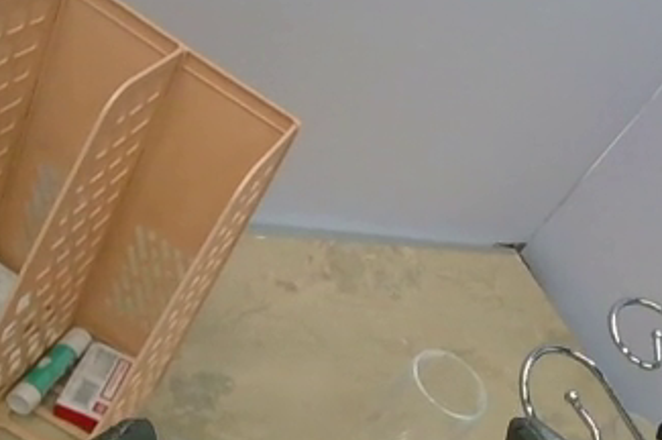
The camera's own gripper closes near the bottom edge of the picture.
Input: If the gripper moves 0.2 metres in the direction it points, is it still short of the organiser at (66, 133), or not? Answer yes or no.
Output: yes
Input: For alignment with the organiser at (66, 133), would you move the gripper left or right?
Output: left
